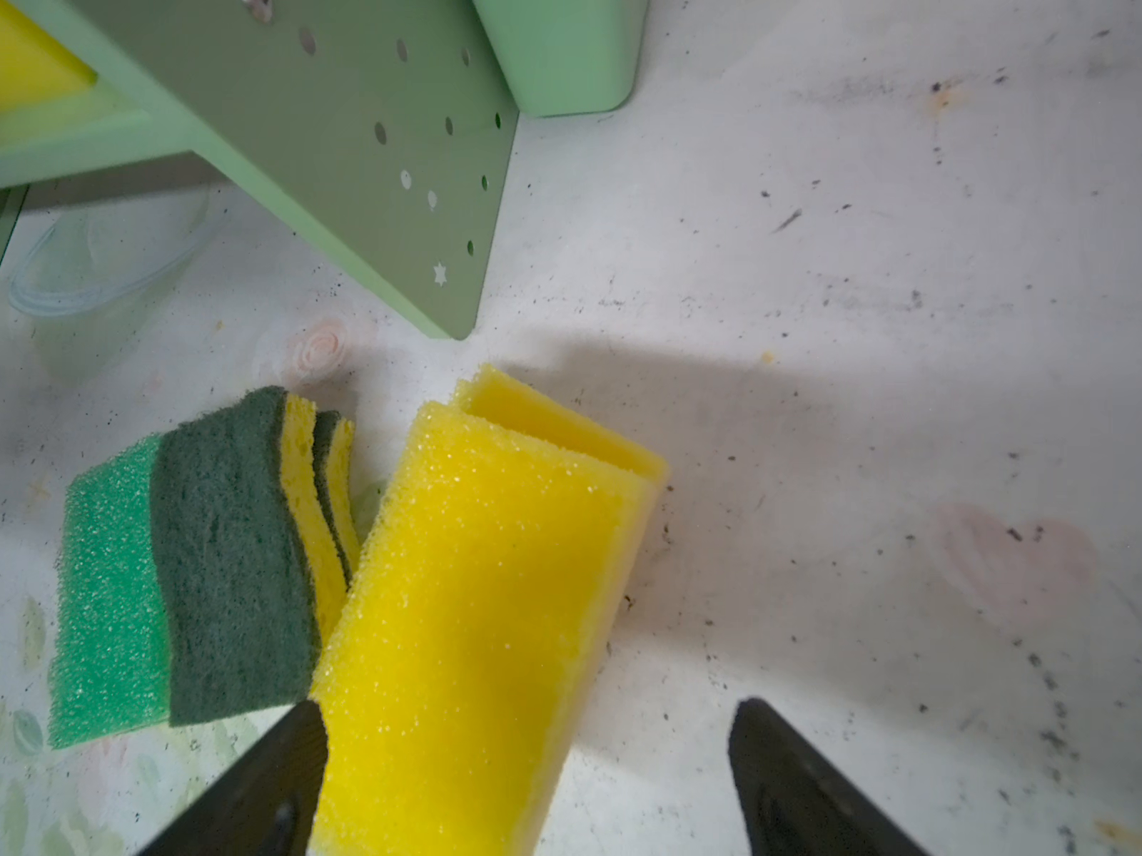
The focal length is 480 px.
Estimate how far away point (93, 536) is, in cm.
22.7
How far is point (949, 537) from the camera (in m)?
0.144
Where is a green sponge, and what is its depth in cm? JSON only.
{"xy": [110, 664], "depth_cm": 20.5}
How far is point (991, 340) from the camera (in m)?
0.150
